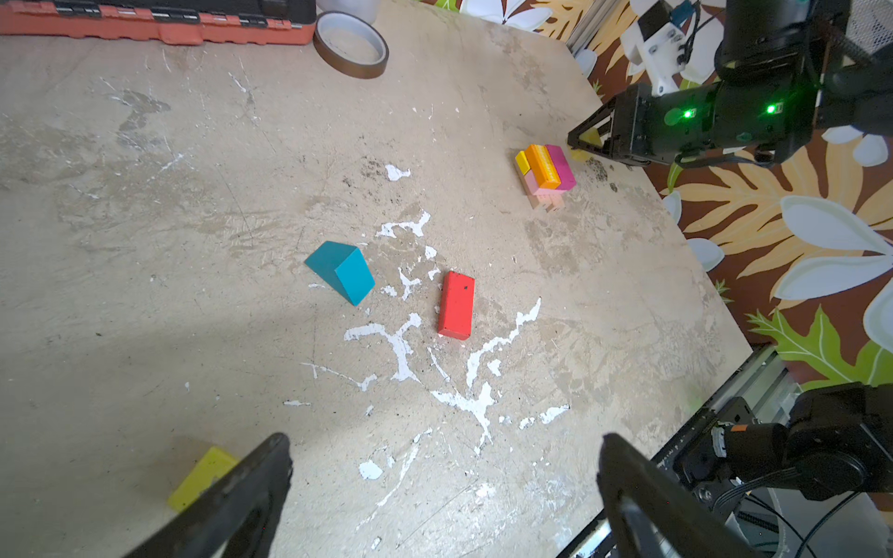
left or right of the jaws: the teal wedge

The teal wedge? left.

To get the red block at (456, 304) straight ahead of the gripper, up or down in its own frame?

You'd move down.

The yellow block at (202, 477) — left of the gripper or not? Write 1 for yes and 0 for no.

1

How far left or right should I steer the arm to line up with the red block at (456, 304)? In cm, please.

Should be 1.5cm right.

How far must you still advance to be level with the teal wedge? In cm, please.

17.3cm.

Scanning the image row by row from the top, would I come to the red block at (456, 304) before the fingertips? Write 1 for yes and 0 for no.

1.

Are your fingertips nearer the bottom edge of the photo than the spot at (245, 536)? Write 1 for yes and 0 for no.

0.

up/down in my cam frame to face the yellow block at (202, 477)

It's down.

